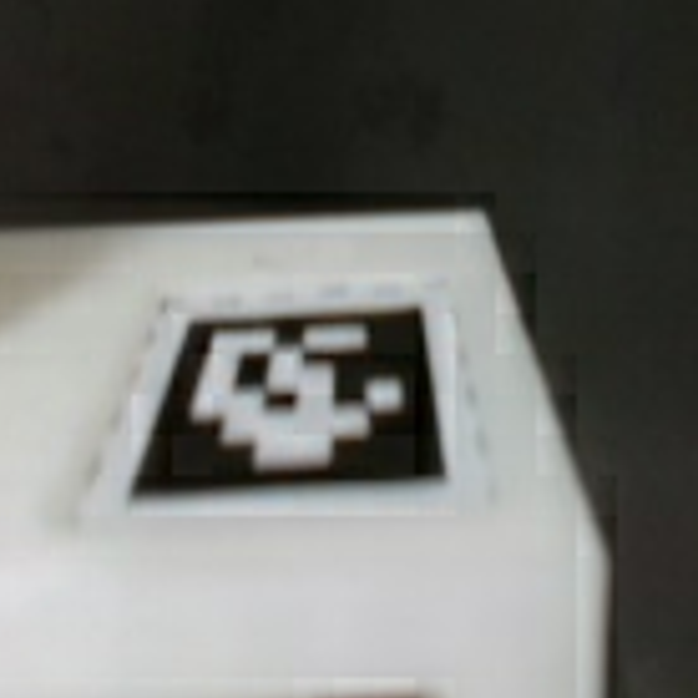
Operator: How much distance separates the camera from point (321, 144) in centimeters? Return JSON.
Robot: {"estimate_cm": 13.2}
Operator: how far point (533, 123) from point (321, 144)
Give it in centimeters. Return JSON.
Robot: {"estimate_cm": 3.6}
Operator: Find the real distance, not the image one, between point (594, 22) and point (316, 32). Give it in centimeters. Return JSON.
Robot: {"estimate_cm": 4.6}
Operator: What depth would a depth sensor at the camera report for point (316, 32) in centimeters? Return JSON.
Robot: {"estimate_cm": 12.8}
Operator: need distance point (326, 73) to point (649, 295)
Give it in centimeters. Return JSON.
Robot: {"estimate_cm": 6.0}
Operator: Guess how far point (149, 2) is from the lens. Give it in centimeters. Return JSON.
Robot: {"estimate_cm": 12.7}
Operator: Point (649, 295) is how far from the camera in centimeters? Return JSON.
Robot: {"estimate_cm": 13.8}
